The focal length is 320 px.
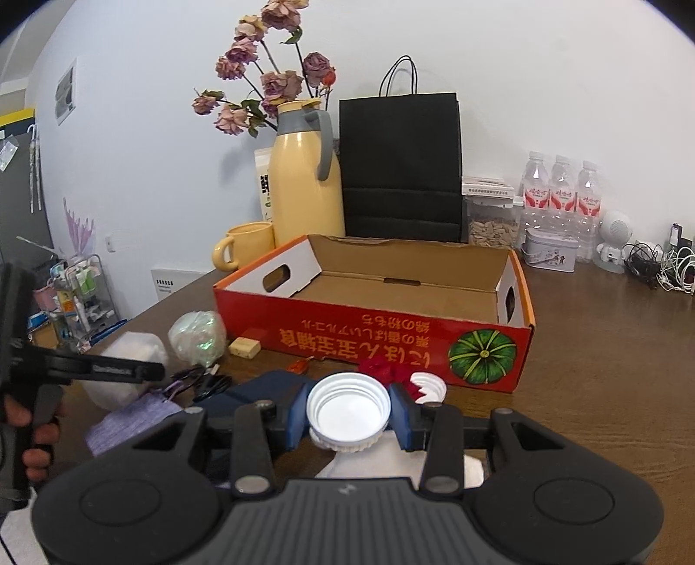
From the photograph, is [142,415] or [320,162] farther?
[320,162]

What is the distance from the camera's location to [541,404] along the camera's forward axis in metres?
0.25

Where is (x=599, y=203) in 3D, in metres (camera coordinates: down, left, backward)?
(-0.229, -0.522, -0.493)

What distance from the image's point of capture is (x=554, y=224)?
1.829 ft

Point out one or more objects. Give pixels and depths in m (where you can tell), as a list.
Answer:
- white ribbed plastic lid [348, 413]: 0.122 m
- dark blue pouch [261, 391]

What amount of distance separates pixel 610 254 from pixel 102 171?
194.0cm

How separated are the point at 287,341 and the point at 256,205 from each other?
688 millimetres

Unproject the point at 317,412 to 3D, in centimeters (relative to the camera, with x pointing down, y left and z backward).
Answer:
(3.8, 1.2, -12.1)

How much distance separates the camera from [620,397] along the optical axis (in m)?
0.23

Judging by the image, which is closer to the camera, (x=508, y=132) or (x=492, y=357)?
(x=492, y=357)

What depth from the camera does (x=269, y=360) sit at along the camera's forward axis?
0.34 meters

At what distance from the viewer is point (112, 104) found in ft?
3.00

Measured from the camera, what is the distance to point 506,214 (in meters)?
0.53

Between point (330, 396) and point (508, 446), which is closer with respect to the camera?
point (508, 446)

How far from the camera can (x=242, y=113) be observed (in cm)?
55.5

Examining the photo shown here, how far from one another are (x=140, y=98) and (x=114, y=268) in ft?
2.97

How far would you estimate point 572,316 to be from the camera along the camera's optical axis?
1.232 feet

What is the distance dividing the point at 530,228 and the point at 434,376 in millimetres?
473
